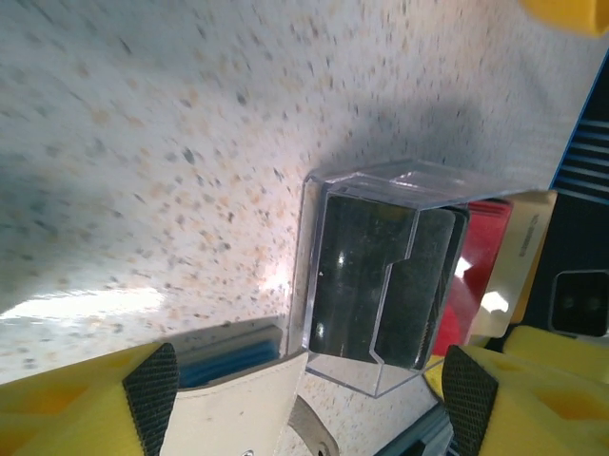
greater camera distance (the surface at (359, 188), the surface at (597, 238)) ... The surface at (597, 238)
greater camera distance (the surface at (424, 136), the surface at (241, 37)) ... The surface at (424, 136)
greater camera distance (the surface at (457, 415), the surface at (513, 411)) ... The surface at (457, 415)
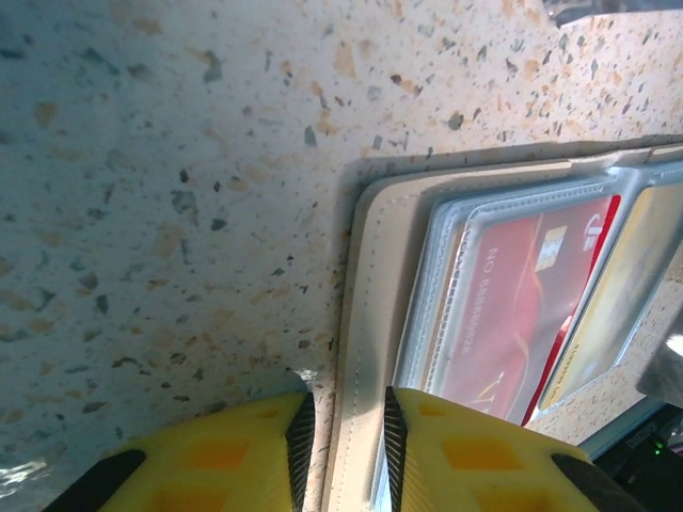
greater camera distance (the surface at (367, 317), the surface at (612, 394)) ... The surface at (612, 394)
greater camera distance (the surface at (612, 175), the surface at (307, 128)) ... The surface at (612, 175)
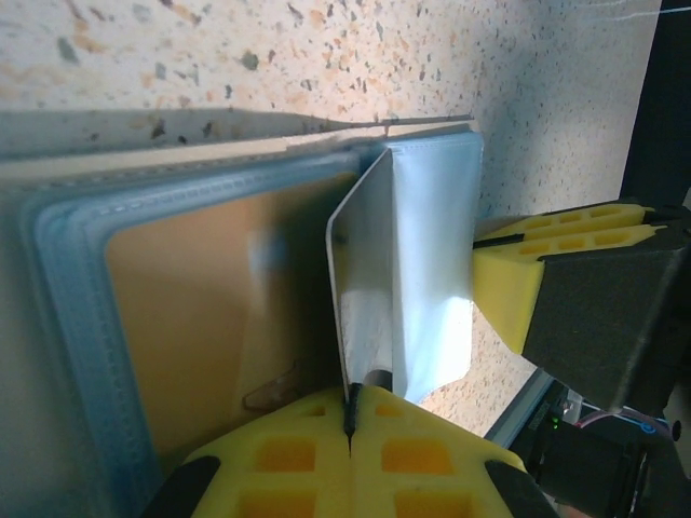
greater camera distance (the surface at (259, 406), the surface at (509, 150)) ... The surface at (509, 150)
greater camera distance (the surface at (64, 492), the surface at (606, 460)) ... The surface at (606, 460)
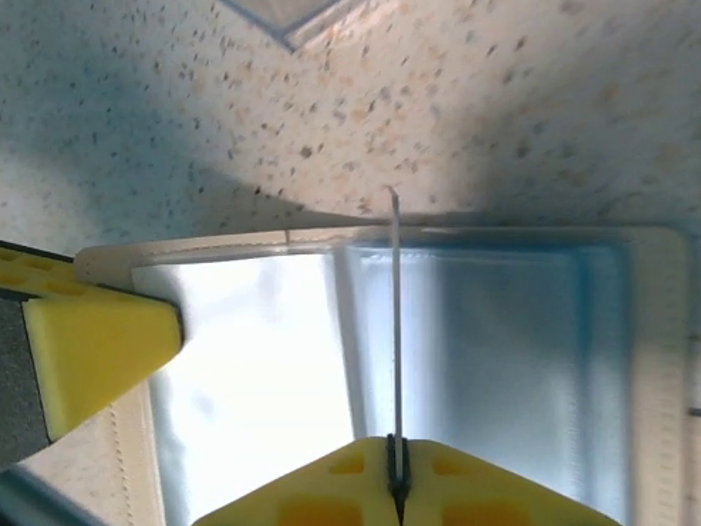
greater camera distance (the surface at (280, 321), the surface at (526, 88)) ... The surface at (280, 321)
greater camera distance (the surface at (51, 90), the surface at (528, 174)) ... The surface at (51, 90)
